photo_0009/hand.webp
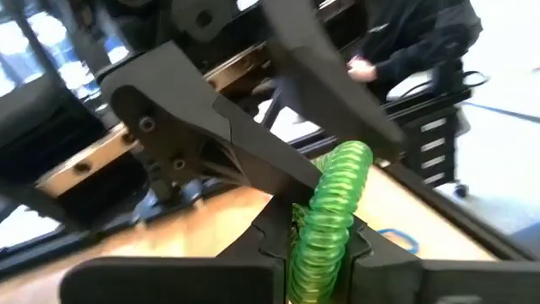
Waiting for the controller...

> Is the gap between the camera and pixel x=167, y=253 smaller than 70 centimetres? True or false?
True
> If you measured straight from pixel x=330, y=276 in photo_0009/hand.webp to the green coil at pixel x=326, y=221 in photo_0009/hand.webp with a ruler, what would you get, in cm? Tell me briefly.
Approximately 1.3 centimetres.
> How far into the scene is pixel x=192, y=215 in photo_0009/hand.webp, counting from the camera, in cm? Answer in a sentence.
I'd say 48.4 centimetres.
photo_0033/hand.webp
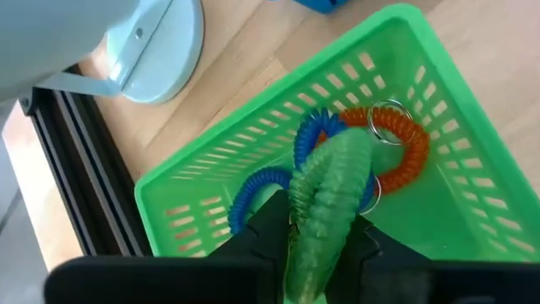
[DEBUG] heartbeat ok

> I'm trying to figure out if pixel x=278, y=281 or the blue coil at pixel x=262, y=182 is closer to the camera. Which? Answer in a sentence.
It looks like pixel x=278, y=281 is nearer.
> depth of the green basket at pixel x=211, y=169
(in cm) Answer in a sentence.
The camera is 15.8 centimetres from the green basket at pixel x=211, y=169.
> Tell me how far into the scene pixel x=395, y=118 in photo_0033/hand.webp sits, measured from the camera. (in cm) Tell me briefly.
12.6 centimetres, roughly.
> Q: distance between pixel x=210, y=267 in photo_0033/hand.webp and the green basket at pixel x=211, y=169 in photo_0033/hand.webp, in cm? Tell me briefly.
Looks like 12.6 centimetres.
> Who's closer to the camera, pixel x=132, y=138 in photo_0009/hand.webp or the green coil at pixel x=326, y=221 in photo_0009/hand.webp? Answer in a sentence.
Pretty sure it's the green coil at pixel x=326, y=221 in photo_0009/hand.webp.
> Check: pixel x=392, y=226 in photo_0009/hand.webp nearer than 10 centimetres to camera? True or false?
False
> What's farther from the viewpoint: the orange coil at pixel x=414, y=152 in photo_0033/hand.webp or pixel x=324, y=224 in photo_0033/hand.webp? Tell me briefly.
The orange coil at pixel x=414, y=152 in photo_0033/hand.webp.
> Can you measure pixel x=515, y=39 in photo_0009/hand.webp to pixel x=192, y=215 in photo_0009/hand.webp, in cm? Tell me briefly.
Roughly 285.8 centimetres in a straight line.
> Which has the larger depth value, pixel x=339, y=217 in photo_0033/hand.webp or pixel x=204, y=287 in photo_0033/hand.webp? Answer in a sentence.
I think pixel x=339, y=217 in photo_0033/hand.webp.
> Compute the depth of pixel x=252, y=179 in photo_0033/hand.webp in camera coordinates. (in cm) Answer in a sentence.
Pixel x=252, y=179 in photo_0033/hand.webp sits about 16.7 centimetres away.
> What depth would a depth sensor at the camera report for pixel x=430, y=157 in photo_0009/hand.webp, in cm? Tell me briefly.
Roughly 58.2 centimetres from the viewpoint.
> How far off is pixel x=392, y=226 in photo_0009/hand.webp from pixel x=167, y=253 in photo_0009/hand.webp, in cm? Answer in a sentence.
That's roughly 32.1 centimetres.
